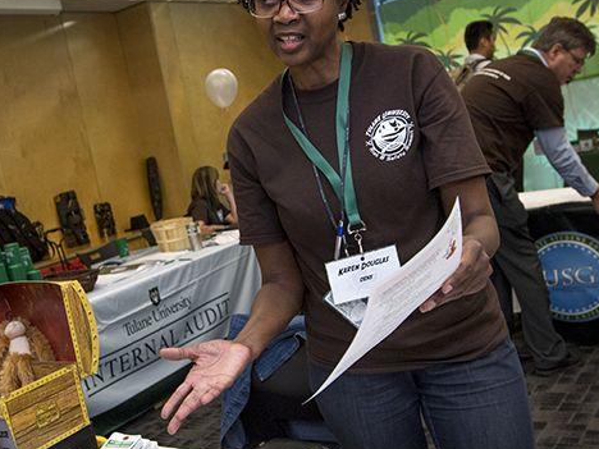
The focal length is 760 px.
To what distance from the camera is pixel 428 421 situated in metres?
1.64

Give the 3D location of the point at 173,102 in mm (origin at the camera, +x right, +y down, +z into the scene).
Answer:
(-1375, -1324, 8259)

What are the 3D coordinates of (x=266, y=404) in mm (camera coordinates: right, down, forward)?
(-103, 567, 2389)

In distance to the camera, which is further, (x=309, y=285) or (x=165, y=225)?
(x=165, y=225)

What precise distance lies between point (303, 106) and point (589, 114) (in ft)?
23.6

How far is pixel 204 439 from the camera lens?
148 inches

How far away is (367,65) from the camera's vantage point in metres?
1.57

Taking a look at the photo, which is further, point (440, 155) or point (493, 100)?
point (493, 100)

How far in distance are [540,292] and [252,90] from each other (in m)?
6.39

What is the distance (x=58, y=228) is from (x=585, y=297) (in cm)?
489

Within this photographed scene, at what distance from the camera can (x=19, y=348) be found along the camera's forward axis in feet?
7.01

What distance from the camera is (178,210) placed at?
340 inches

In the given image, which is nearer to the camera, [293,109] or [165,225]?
[293,109]

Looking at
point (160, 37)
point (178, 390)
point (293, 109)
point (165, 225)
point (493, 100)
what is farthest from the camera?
point (160, 37)

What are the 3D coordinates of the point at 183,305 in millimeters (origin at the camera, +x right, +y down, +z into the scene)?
(-707, 492, 4604)

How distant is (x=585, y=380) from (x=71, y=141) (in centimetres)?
562

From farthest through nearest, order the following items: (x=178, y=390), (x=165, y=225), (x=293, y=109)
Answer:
(x=165, y=225) → (x=293, y=109) → (x=178, y=390)

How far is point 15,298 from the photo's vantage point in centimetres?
219

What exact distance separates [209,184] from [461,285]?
5.90 m

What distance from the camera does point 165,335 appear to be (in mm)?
4461

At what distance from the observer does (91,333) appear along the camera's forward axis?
2107mm

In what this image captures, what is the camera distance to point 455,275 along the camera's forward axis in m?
1.29

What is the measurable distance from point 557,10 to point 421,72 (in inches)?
286
